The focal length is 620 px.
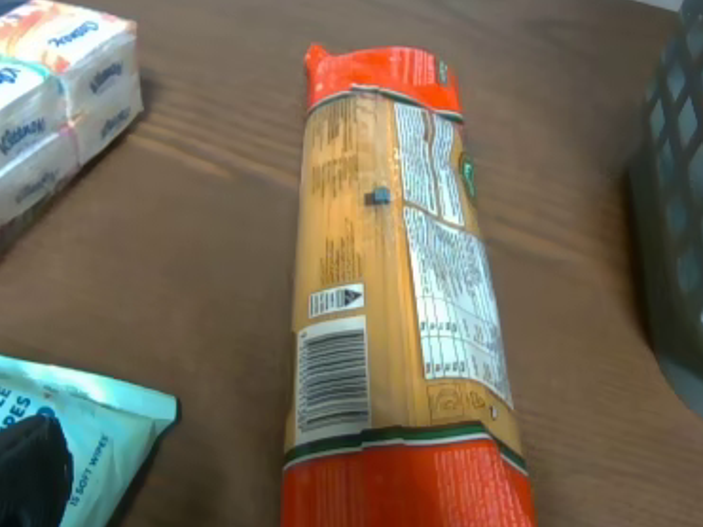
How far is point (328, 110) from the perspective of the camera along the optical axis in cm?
30.5

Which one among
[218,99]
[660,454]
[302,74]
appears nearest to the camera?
[660,454]

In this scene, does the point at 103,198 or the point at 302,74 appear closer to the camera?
the point at 103,198

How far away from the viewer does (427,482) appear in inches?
7.26

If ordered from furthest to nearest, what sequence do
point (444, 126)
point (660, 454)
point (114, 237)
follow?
1. point (444, 126)
2. point (114, 237)
3. point (660, 454)

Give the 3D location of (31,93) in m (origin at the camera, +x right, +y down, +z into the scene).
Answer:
(-0.124, -0.066, 0.236)

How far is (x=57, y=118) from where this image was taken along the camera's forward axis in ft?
0.840

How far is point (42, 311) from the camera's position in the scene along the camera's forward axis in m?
0.240

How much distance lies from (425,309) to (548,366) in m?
0.075

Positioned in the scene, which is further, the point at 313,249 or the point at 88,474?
the point at 313,249

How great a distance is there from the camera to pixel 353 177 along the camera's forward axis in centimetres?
26.8

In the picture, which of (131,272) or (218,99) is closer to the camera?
(131,272)

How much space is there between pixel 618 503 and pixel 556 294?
96 millimetres

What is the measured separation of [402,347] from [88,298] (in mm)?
128

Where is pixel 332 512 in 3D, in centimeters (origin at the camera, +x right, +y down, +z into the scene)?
(-0.5, 7.3, 18.4)

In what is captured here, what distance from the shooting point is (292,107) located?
34.8 cm

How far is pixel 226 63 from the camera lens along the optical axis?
365 mm

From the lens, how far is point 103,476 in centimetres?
18.1

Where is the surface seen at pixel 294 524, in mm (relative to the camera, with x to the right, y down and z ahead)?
(-17, 78, 189)

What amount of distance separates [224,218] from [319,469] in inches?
5.26

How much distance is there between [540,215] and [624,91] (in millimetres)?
164

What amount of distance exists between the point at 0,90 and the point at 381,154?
0.505 feet

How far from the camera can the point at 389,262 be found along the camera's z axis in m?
0.235
